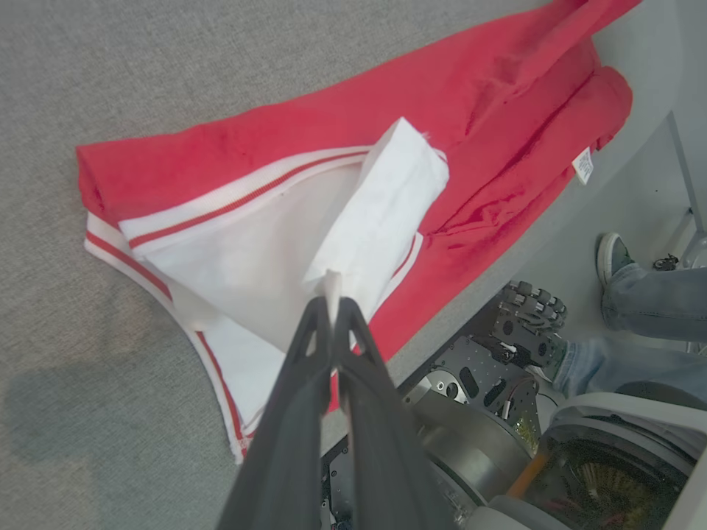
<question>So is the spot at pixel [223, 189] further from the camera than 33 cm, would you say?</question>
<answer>No</answer>
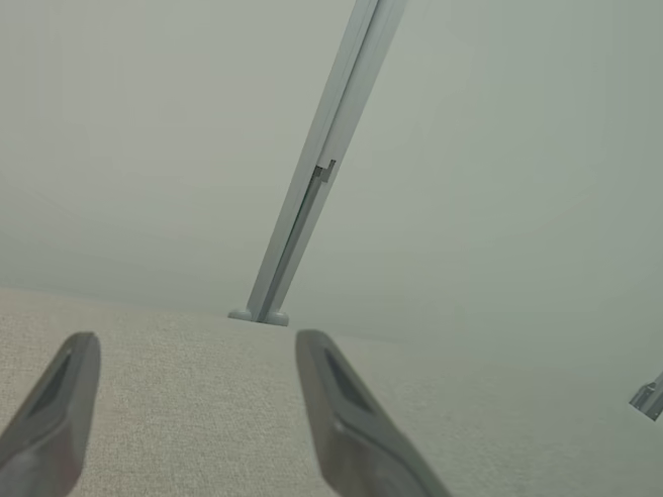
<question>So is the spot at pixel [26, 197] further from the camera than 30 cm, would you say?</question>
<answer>Yes</answer>
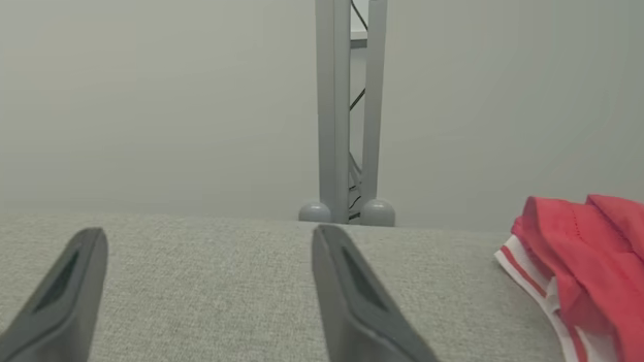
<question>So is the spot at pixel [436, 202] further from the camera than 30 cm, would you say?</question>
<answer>Yes</answer>
